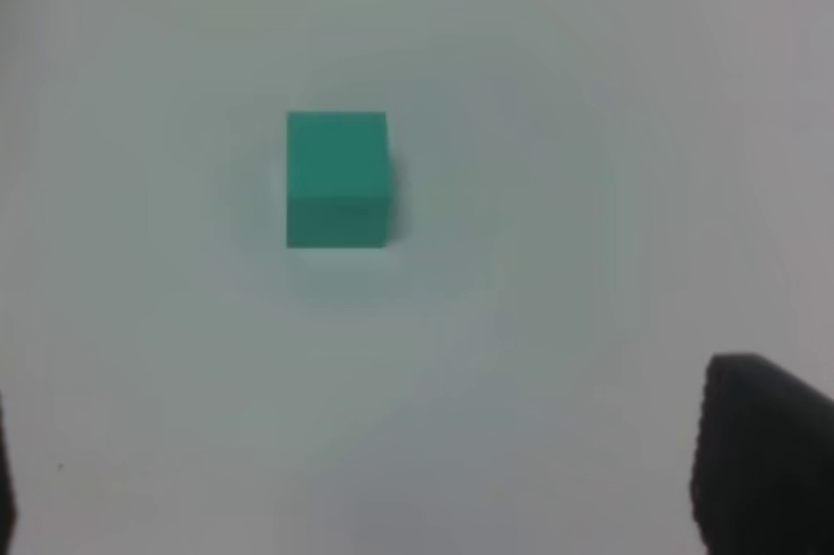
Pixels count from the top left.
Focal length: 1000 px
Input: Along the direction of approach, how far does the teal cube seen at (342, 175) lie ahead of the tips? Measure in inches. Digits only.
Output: 10.0
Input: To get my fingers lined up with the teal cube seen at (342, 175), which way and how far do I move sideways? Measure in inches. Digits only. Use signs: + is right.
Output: 0.7
